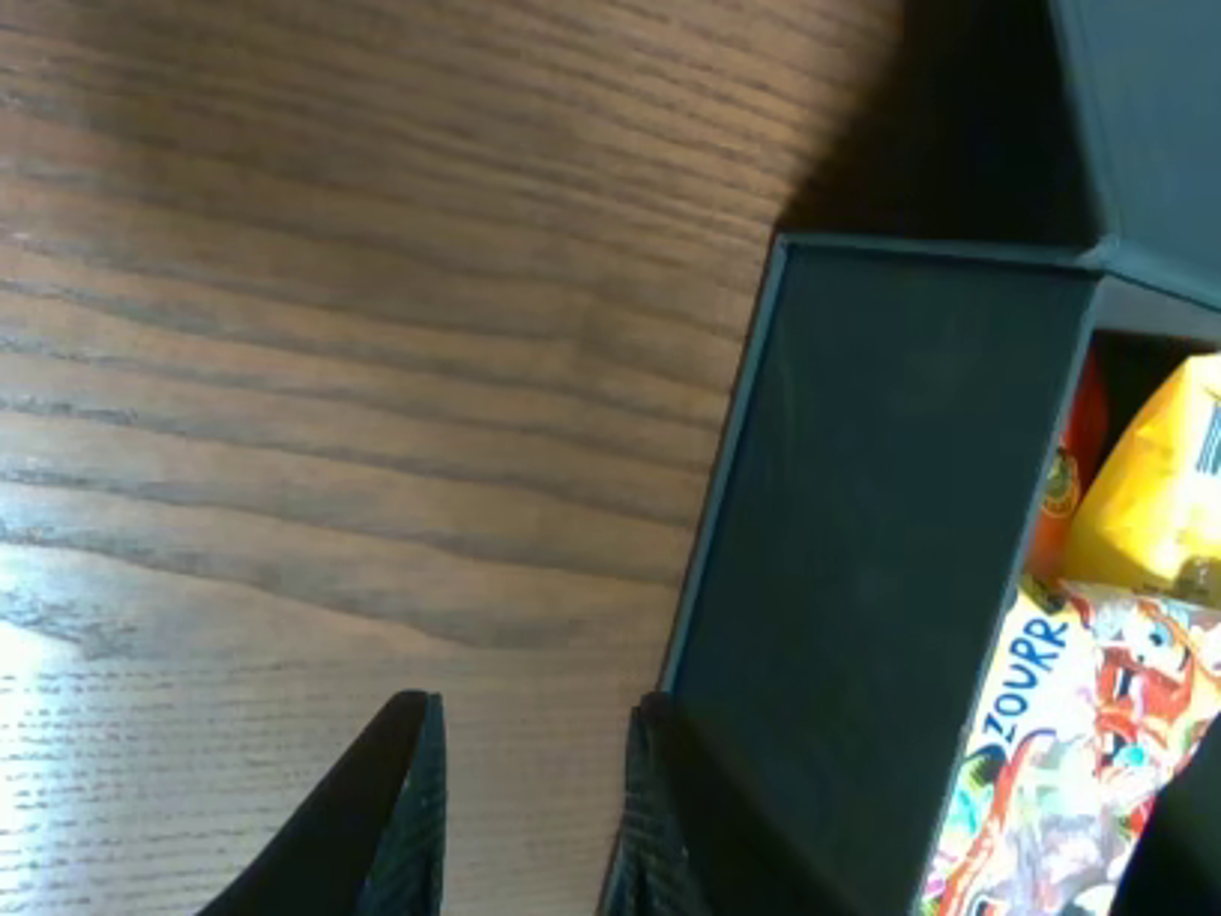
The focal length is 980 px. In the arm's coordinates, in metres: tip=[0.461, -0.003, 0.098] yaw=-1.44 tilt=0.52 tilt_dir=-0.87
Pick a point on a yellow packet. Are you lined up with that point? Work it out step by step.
Yellow packet: at (1183, 510)
Spot straight below the gripper: (286, 473)
Offset right in the picture ~ 0.206 m
Offset up in the picture ~ -0.019 m
Picture right, in the arm's axes = (cos(yaw), sin(yaw)) = (cos(-1.44), sin(-1.44)) = (0.130, -0.991)
Picture up, in the arm's axes = (-sin(yaw), cos(yaw)) = (0.991, 0.130)
Move = offset right * picture right + offset up * picture up = 0.206 * (0.130, -0.991) + (-0.019) * (0.991, 0.130) = (0.008, -0.207) m
New position = tip + move = (0.461, -0.003) + (0.008, -0.207) = (0.469, -0.210) m
Distance to move = sqrt(0.008**2 + (-0.207)**2) = 0.207 m
Lined up (within 0.02 m)? 0.207 >= 0.02, so no
